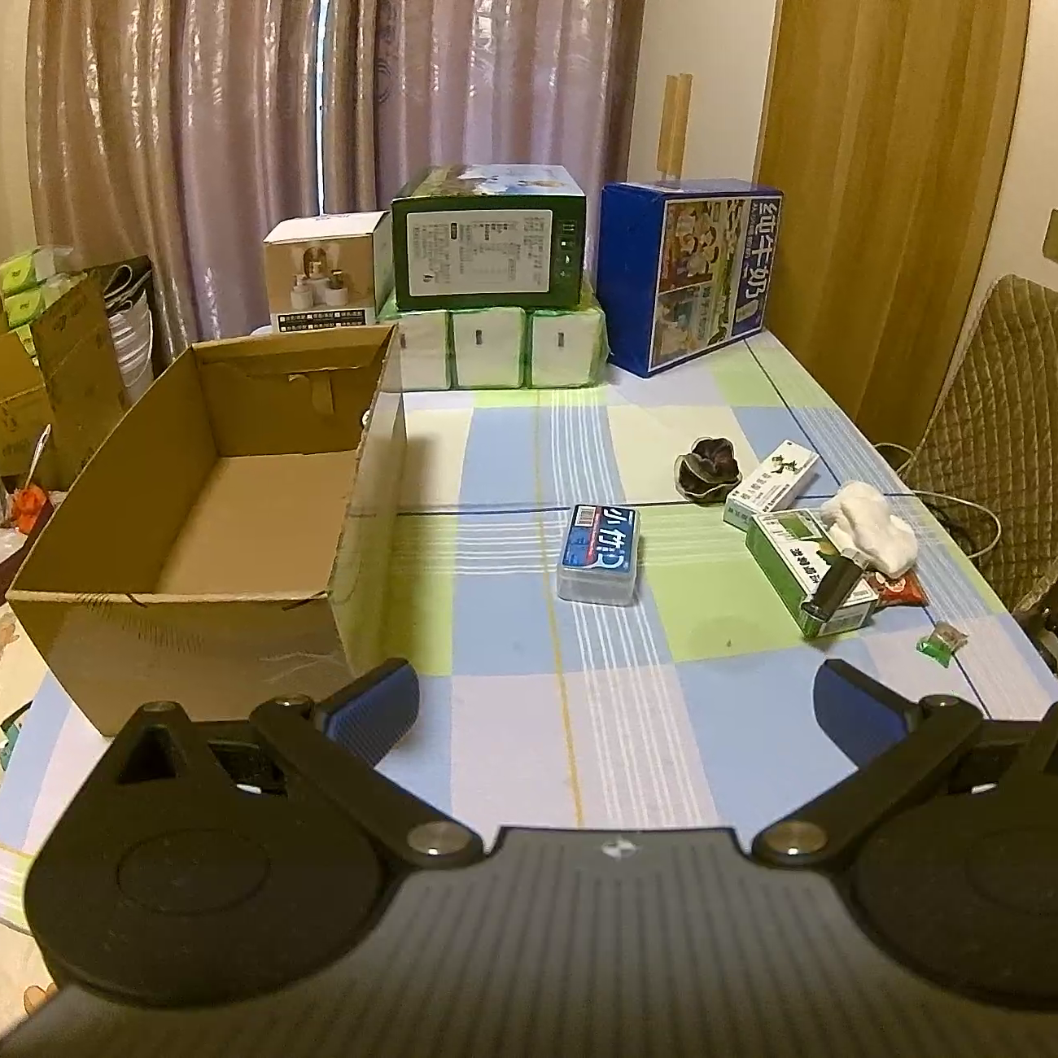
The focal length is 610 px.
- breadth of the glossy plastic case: 5.5 cm
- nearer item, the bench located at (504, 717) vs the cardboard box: The bench
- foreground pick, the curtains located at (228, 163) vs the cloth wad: The cloth wad
